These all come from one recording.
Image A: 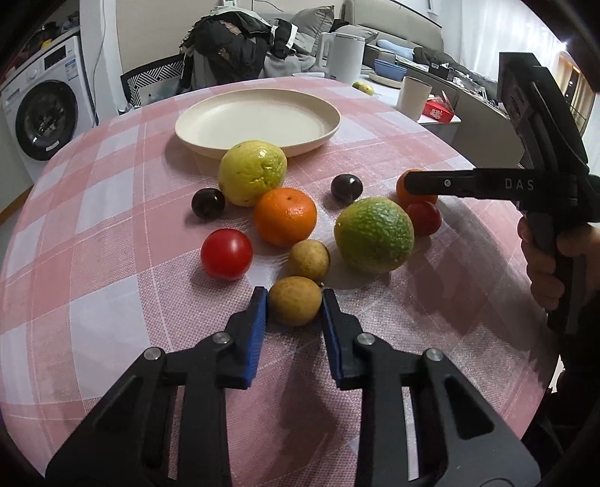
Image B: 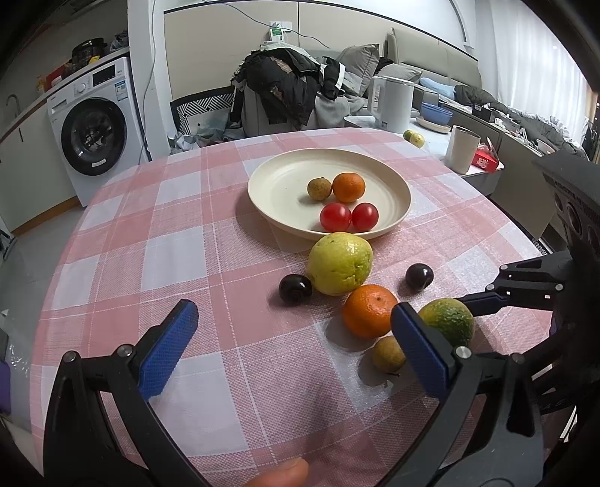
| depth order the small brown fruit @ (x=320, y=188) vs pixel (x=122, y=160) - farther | pixel (x=122, y=160) |
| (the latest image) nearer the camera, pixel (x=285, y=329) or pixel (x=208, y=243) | pixel (x=285, y=329) |
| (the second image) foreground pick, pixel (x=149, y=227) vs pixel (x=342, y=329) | pixel (x=342, y=329) |
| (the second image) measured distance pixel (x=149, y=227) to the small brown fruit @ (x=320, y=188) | 24.7 centimeters |
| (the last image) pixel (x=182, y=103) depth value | 165.5 centimeters |
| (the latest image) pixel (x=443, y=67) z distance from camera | 214.8 centimeters |
